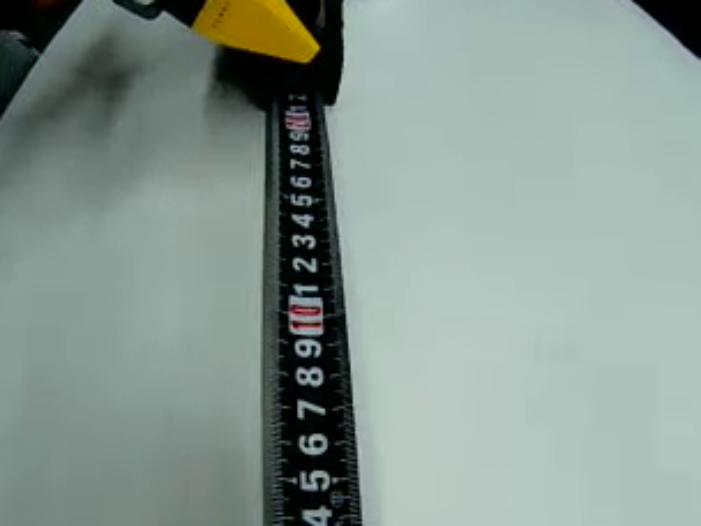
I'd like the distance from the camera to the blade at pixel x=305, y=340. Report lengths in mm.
135 millimeters

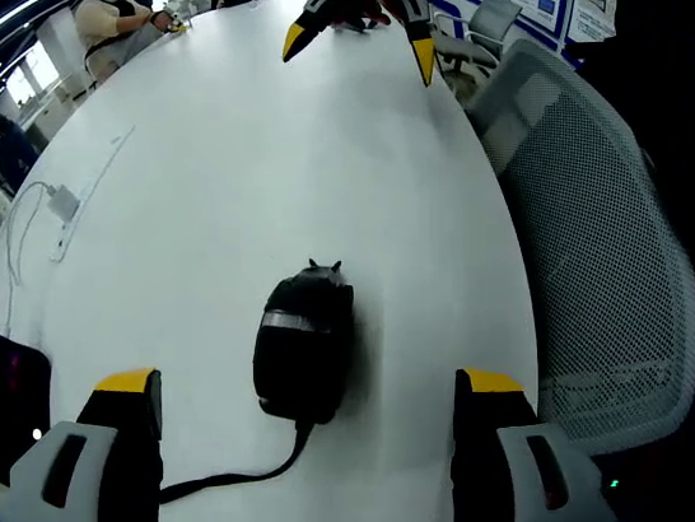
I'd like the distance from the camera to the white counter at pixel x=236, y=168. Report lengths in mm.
279 millimeters

